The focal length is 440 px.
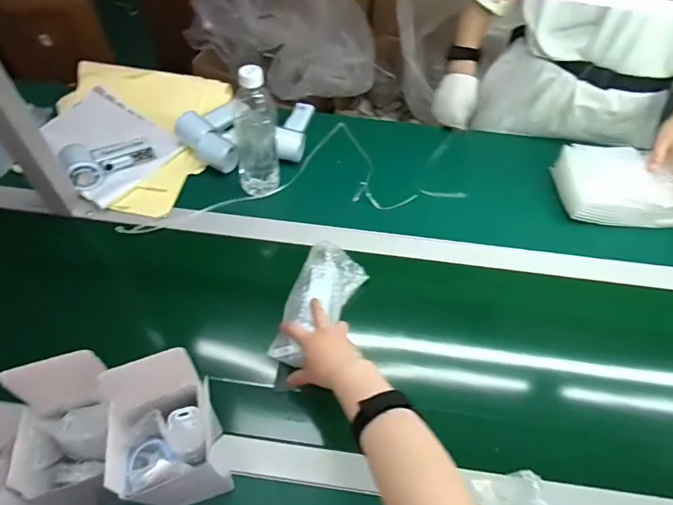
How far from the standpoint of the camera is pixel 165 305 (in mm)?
1009

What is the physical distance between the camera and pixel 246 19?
1503mm

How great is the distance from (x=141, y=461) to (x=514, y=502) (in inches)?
14.76

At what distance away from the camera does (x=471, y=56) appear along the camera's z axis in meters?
0.878

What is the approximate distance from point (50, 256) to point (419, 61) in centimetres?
134.5

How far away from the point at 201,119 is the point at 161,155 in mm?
97

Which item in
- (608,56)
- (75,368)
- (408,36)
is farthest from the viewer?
(408,36)

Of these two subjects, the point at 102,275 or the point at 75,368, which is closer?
the point at 75,368

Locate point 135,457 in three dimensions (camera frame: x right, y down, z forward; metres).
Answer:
(-0.177, 0.180, 0.371)

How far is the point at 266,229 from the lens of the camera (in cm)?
76.9

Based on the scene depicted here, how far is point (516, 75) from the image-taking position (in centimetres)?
84.5

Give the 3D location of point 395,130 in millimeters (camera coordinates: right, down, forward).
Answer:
(115, -240, 882)

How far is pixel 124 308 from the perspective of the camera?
36.46 inches

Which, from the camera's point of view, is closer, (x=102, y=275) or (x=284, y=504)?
(x=284, y=504)

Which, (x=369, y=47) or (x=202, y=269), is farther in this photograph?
(x=369, y=47)

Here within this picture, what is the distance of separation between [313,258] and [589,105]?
56.3cm

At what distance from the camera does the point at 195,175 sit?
773 millimetres

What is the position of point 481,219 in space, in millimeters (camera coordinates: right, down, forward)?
(258, -58, 798)

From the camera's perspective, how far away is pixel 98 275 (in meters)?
0.837

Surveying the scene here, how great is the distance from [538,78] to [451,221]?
0.298 m

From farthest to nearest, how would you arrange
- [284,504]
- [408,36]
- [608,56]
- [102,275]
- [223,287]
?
1. [408,36]
2. [223,287]
3. [102,275]
4. [608,56]
5. [284,504]

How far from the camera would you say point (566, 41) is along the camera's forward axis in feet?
2.466

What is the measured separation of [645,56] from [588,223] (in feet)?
0.890
